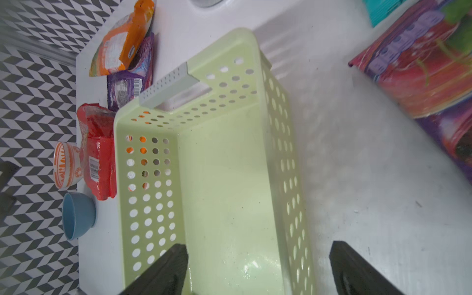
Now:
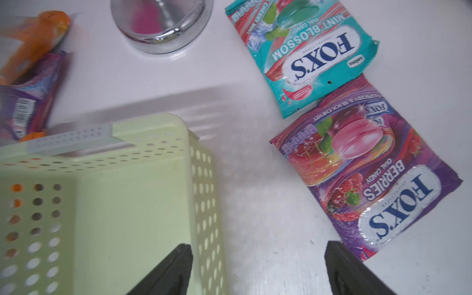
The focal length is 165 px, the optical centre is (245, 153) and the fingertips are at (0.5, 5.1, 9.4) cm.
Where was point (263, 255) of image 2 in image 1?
[355, 215]
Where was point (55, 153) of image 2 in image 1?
[156, 105]
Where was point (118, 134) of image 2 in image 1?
[192, 70]
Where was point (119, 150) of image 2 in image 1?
[198, 98]
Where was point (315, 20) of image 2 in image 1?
out of view
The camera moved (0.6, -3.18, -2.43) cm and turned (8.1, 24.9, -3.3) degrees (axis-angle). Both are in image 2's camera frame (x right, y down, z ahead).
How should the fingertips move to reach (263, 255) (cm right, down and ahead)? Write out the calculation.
Match in image 1: (355, 215)
Lens distortion: small, but non-square pixels can throw off triangulation
Estimated depth ≈ 18.3 cm
Right of the camera ≈ 2.0 cm
Down from the camera ≈ 10.6 cm
From the fingertips = (right, down, depth) - fingertips = (2.0, 10.6, 18.3) - (0.5, 5.1, 9.4) = (1.5, 5.5, 8.9) cm
Between the fingers? no
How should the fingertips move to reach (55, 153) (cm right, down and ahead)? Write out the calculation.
Match in image 1: (156, 105)
Lens distortion: small
With the camera's turn undone = (156, 105) rotated by (-8.1, -24.9, 3.3) degrees = (37, 105)
Shift in y = 105 - 153 = -48 px
Pixels from centre = 105 - 153 = -48 px
Depth = (focal length · move down - pixels from centre · move ahead) / shift = (165 · (-3.18) - (-48) · (-2.43)) / (-48) = (-524.7 - 116.64) / (-48) = -641.34 / (-48) = 13.4 cm
Right of the camera = (x - centre x) · depth / focal length = (55 - 245) · 13.4 / 165 = -15.4 cm
Down from the camera = (y - centre y) · depth / focal length = (153 - 153) · 13.4 / 165 = 0.0 cm
From the fingertips = (right, down, depth) - fingertips = (-15.4, 0.0, 13.4) - (0.5, 5.1, 9.4) = (-15.9, -5.1, 4.0) cm
Between the fingers? no
